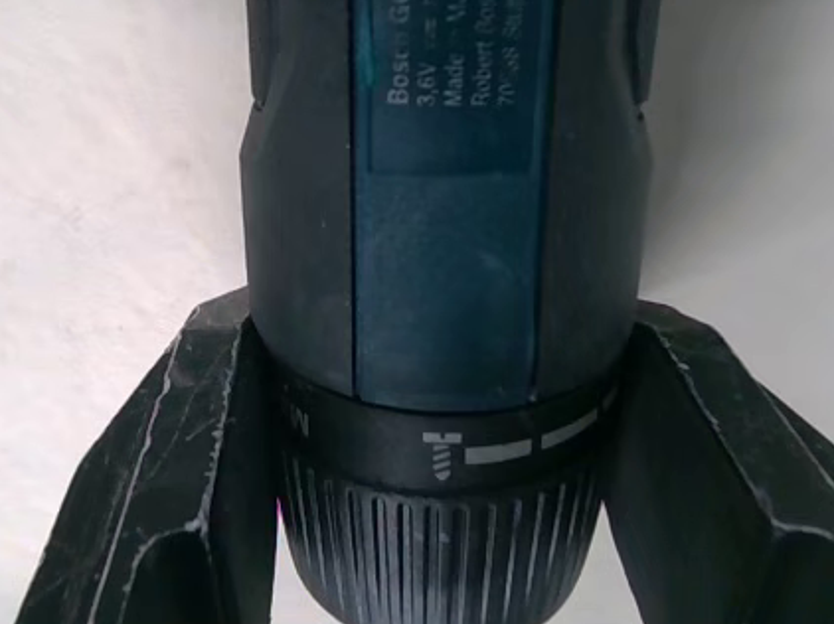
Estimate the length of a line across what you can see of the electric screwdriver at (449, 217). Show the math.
Actual size ≈ 3.7 cm
Edges: (246, 217), (643, 217)
Size in pixels = 643 - 246 = 397 px
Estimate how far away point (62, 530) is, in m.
0.06
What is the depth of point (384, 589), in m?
0.08
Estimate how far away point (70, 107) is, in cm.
9.4
